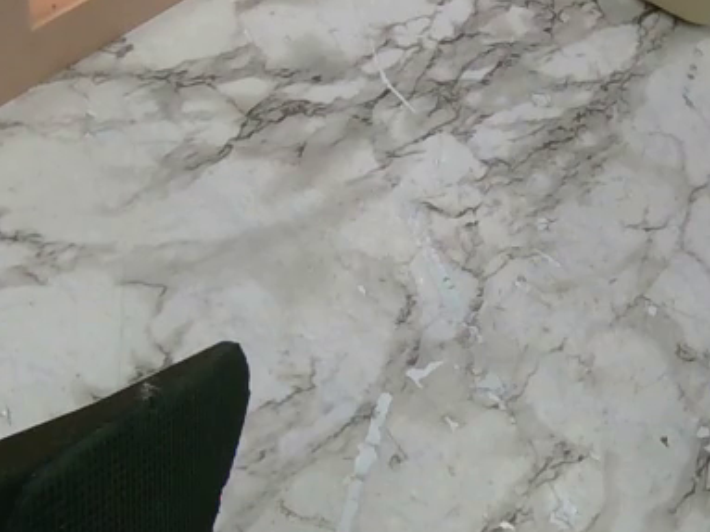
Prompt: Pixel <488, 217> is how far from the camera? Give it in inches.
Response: 15.0 inches

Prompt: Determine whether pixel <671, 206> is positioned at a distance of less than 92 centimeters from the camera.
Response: yep

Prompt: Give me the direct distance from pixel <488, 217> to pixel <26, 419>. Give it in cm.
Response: 20.6 centimeters

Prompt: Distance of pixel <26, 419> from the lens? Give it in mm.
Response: 310 millimeters

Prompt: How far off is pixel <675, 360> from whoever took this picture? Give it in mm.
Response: 390 millimeters

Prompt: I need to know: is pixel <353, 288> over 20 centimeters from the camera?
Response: yep

